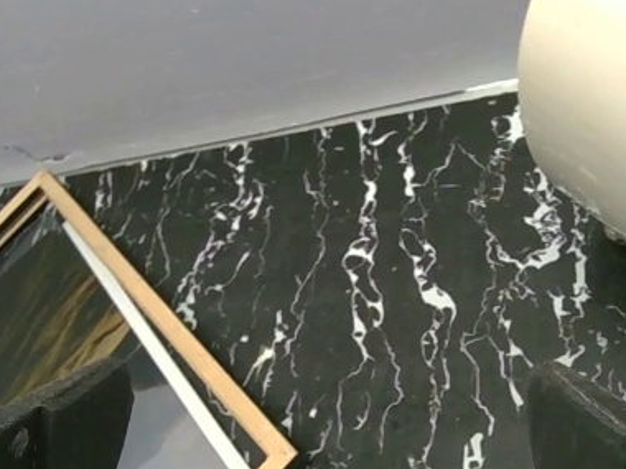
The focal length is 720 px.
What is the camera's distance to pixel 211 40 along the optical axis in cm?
60.2

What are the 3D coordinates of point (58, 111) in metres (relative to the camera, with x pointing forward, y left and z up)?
(0.707, 0.241, 0.116)

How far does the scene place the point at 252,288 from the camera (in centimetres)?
58.7

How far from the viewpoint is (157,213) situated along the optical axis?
0.677 m

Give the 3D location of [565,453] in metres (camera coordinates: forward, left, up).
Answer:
(0.117, -0.043, -0.038)

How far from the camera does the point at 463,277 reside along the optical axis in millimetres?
511

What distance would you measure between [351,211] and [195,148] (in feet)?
0.632

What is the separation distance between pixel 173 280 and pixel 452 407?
0.277 metres

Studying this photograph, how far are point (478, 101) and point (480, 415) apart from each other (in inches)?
10.22

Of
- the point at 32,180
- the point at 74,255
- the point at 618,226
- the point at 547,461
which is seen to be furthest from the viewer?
the point at 32,180

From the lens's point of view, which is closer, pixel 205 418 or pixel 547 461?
pixel 547 461

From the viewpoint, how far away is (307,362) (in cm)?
53.3

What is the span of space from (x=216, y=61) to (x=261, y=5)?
0.076 m

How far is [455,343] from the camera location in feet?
1.607

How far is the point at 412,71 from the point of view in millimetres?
597

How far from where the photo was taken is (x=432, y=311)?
50.8 cm

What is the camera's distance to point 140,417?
0.568 metres

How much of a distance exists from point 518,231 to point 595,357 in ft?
0.362

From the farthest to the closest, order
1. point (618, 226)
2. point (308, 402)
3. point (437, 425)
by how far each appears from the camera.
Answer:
point (308, 402) → point (437, 425) → point (618, 226)

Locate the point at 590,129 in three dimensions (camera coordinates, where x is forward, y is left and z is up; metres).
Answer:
(0.319, -0.126, 0.047)

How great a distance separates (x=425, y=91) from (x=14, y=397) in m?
0.446

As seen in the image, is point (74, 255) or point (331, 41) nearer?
point (331, 41)

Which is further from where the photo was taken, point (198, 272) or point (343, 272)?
point (198, 272)
